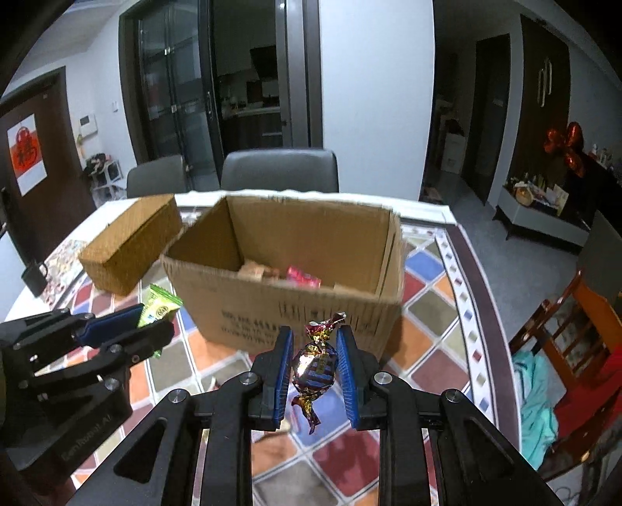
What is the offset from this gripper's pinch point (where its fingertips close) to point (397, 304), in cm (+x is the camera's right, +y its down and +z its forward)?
(5.8, -1.0, 3.5)

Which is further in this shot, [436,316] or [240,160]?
[240,160]

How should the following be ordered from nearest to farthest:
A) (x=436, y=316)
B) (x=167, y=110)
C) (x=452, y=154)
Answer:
(x=436, y=316)
(x=167, y=110)
(x=452, y=154)

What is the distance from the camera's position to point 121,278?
0.356m

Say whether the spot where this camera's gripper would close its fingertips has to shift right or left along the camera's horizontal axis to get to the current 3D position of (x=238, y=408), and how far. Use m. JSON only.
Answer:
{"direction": "left", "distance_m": 0.024}

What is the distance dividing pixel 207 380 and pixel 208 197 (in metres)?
0.578

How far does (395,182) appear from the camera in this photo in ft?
4.281

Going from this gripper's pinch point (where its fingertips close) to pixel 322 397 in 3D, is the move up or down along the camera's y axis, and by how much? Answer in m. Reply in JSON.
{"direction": "down", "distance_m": 0.115}

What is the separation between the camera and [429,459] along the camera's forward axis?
0.591 feet

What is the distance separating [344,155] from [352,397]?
138.0 centimetres

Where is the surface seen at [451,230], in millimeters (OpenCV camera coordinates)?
(324, -89, 499)

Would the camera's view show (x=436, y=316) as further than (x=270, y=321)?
Yes

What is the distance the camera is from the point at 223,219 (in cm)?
31.9

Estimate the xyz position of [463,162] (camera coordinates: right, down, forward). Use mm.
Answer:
(2121, -1499, 2708)

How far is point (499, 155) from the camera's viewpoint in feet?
5.696

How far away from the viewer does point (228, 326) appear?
25.0cm

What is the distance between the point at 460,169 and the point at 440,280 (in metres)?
3.393

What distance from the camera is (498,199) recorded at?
1.860 meters

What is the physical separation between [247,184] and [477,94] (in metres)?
3.266

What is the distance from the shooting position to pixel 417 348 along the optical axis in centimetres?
29.1

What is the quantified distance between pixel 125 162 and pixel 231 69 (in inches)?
91.09

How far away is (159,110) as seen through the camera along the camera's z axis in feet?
4.144

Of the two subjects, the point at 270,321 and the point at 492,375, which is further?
the point at 492,375

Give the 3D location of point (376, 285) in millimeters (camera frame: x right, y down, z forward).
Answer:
(92, 26, 346)

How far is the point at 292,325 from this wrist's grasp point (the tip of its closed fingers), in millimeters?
84

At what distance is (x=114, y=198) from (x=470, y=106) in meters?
4.224

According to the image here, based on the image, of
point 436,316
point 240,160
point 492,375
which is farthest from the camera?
point 240,160
